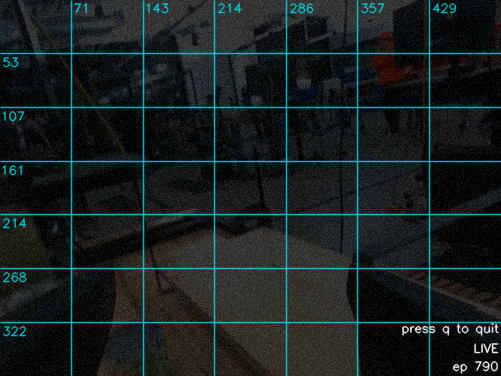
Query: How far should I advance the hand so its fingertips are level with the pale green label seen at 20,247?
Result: That'd be 11.3 inches.
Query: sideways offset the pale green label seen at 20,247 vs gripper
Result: For the pale green label seen at 20,247: 8.5 inches left.
